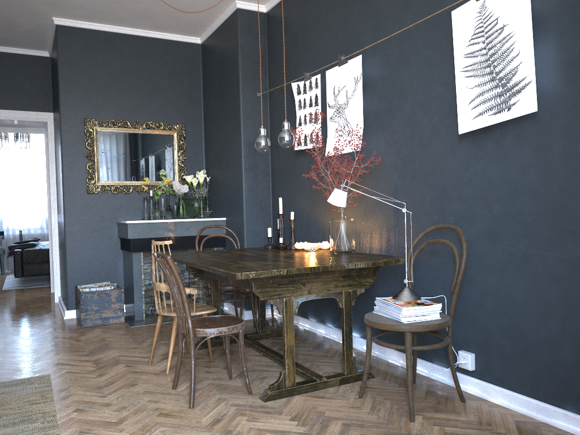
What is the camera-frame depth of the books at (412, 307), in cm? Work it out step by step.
Opposite edges: (375, 305), (441, 309)
Real size parallel to the image plane ≈ 34.7 cm
Size in pixels = √((441 − 375)² + (309 − 305)²) = 66 px
Focal length ≈ 500 px
Distance from the camera = focal length × real size ÷ size in pixels = 500 × 34.7 ÷ 66 = 262.9 cm
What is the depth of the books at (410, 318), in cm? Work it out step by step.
Opposite edges: (374, 313), (440, 317)
Real size parallel to the image plane ≈ 35.2 cm
Size in pixels = √((440 − 374)² + (317 − 313)²) = 66 px
Distance from the camera = focal length × real size ÷ size in pixels = 500 × 35.2 ÷ 66 = 266.7 cm
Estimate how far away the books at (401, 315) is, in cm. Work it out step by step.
Opposite edges: (374, 312), (440, 316)
Real size parallel to the image plane ≈ 35.1 cm
Size in pixels = √((440 − 374)² + (316 − 312)²) = 66 px
Distance from the camera = focal length × real size ÷ size in pixels = 500 × 35.1 ÷ 66 = 265.9 cm
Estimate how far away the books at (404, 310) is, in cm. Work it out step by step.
Opposite edges: (375, 307), (441, 307)
Real size parallel to the image plane ≈ 34.5 cm
Size in pixels = 441 − 375 = 66 px
Distance from the camera = focal length × real size ÷ size in pixels = 500 × 34.5 ÷ 66 = 261.4 cm
